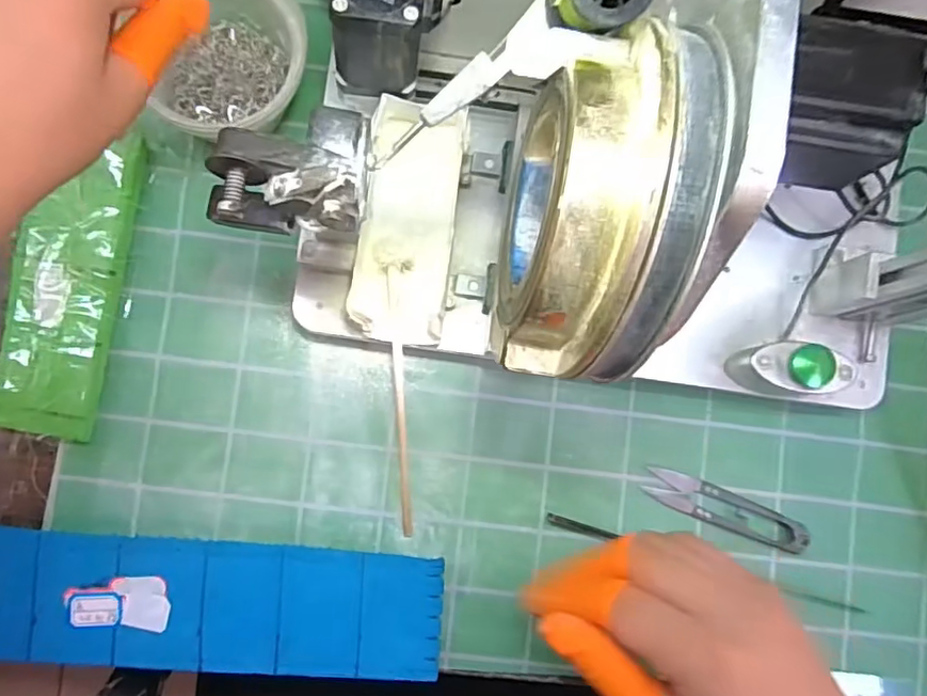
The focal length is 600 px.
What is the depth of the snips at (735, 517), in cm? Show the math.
Edge pixels: (644, 478), (809, 545)
True span ≈ 10.7 cm
Apparent span = √((809 − 644)² + (545 − 478)²) = 178 px
Distance = focal length × true span / apparent span = 600 × 10.7 / 178 = 36.1 cm
